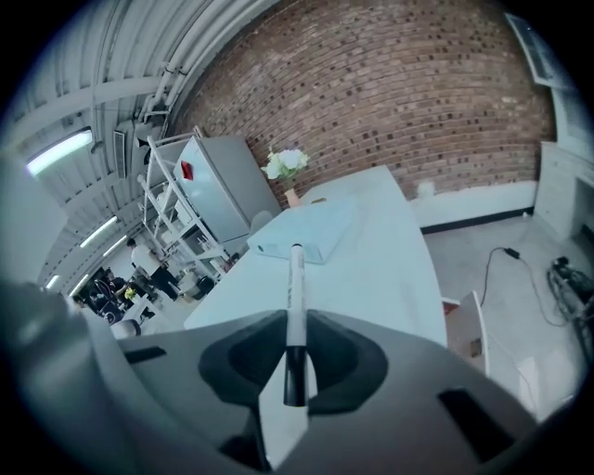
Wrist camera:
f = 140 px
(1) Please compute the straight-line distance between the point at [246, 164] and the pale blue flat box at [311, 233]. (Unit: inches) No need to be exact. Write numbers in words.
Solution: Forty-eight inches.
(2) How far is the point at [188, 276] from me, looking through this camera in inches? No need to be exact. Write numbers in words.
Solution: Eighty-two inches.
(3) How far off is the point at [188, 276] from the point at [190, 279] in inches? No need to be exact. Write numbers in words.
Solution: Five inches.
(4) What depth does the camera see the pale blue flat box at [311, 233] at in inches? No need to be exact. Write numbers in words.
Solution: Thirteen inches.
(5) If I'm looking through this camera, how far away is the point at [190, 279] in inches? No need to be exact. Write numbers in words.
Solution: Seventy-nine inches.
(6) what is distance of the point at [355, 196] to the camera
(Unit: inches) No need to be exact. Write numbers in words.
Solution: Twenty-three inches.
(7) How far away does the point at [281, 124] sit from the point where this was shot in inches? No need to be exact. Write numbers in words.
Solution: Forty-two inches.
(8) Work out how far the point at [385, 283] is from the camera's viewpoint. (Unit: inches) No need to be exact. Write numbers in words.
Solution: Eight inches.
